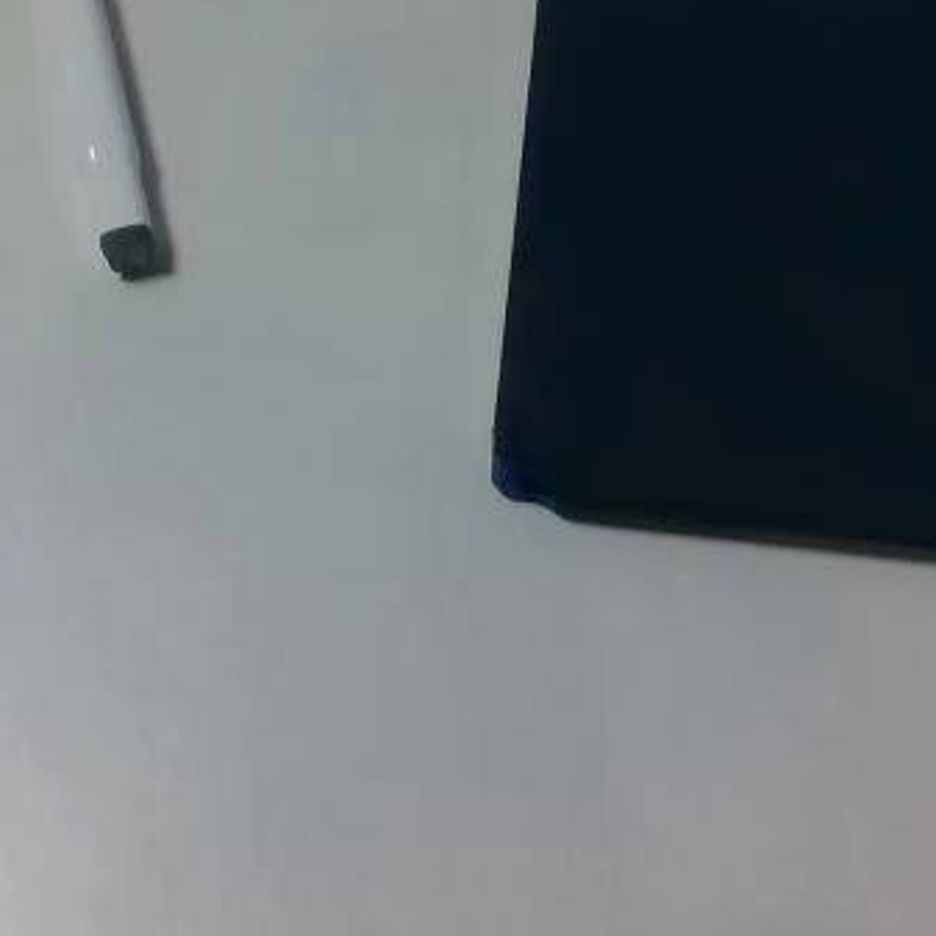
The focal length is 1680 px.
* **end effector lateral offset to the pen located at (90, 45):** left: 7.9 cm
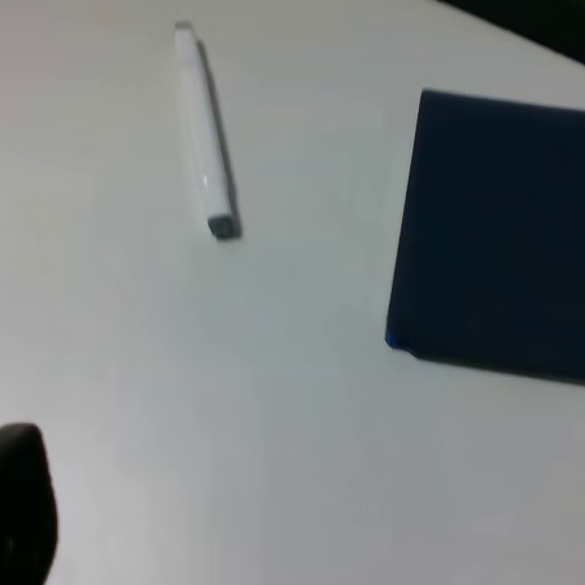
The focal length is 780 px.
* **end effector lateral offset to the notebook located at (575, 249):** right: 11.3 cm
